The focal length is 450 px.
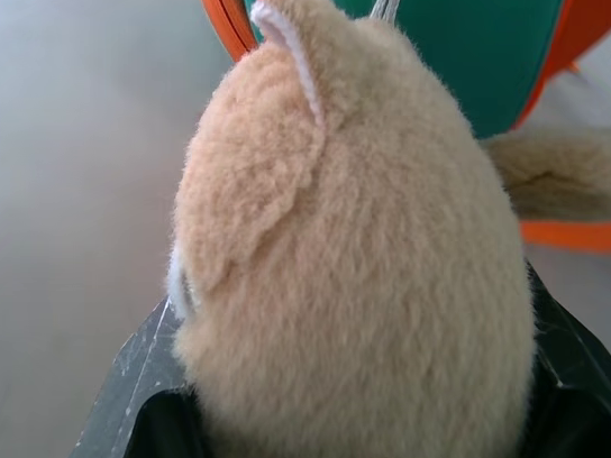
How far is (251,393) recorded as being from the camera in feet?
0.186

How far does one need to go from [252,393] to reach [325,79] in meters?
0.042

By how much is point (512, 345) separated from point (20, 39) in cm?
17.4

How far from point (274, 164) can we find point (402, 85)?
0.82 inches

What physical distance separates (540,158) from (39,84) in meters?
0.145

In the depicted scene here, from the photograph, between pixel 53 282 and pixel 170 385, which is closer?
pixel 170 385

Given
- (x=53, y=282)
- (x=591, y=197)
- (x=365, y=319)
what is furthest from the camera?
(x=53, y=282)

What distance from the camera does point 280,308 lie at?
0.056 m

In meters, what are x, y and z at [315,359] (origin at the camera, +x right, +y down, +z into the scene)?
(0.001, 0.016, 0.055)

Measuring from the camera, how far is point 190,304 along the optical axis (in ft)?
0.202

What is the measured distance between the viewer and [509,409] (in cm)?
5.8

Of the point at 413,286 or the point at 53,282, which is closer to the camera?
the point at 413,286

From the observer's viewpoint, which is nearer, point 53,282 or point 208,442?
point 208,442

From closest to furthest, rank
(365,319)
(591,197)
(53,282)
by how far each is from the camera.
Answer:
(365,319) < (591,197) < (53,282)

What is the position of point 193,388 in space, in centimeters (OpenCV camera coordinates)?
(-1.5, 2.2, 6.1)

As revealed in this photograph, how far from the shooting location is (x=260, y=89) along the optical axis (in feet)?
0.206

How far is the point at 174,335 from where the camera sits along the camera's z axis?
7.0cm

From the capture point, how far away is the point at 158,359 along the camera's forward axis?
65mm

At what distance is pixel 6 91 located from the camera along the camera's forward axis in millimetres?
134

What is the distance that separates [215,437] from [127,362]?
18 mm

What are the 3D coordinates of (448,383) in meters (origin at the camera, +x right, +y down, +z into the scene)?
(0.018, 0.019, 0.055)

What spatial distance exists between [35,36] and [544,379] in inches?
7.04

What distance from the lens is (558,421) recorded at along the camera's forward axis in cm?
5.9
